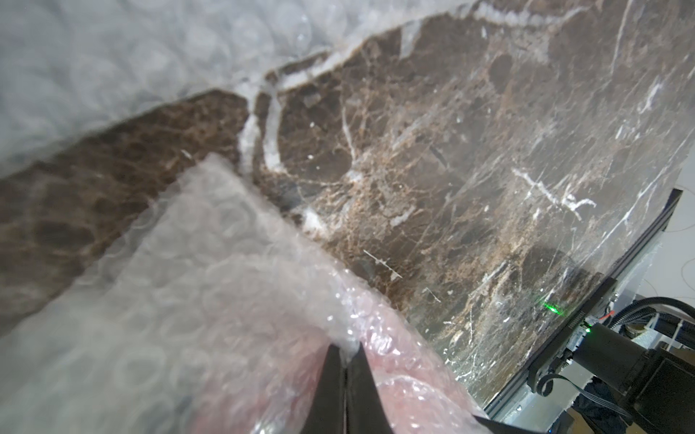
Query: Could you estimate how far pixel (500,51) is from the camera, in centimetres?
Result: Estimated at 11.3 cm.
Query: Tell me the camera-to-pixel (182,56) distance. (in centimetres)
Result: The depth is 6.1 cm.
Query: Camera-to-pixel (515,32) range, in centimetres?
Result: Its depth is about 11.3 cm.
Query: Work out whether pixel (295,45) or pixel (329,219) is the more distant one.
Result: Probably pixel (329,219).
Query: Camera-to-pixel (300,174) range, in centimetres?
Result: Somewhere near 8.7 cm.
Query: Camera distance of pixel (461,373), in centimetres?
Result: I'd say 22.3 cm.
